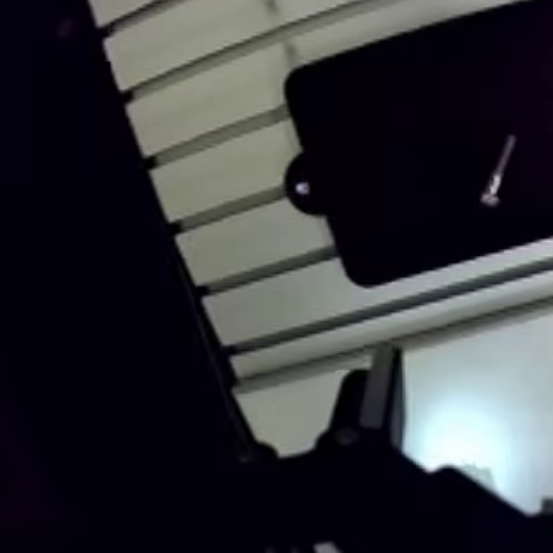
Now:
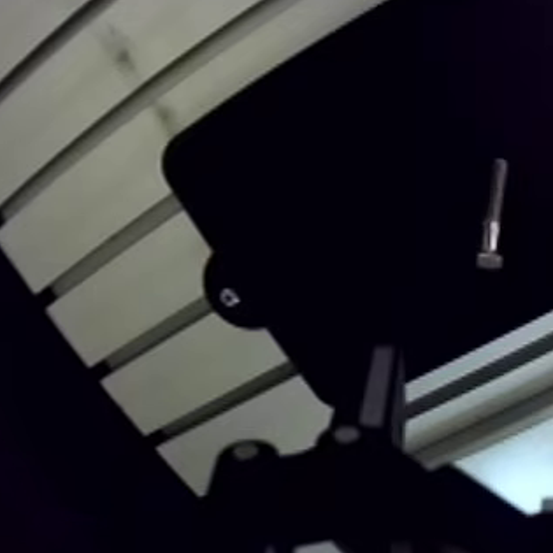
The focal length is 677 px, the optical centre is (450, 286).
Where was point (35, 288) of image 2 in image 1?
[146, 153]
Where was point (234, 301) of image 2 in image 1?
[305, 191]
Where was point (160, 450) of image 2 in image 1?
[205, 301]
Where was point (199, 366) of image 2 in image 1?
[259, 237]
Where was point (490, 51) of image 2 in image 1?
[521, 64]
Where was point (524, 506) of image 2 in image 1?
[471, 397]
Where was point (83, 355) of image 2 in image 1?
[167, 213]
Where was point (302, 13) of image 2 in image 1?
[404, 9]
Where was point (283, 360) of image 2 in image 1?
[329, 243]
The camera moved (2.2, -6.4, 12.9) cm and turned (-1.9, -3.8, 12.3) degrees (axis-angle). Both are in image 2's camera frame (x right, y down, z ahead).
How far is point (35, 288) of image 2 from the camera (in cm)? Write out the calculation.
Match in image 1: (146, 153)
Lens distortion: too large to triangulate
Depth ≈ 30.8 cm
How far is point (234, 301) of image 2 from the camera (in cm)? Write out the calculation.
Match in image 1: (305, 191)
Lens distortion: too large to triangulate
Depth ≈ 30.2 cm
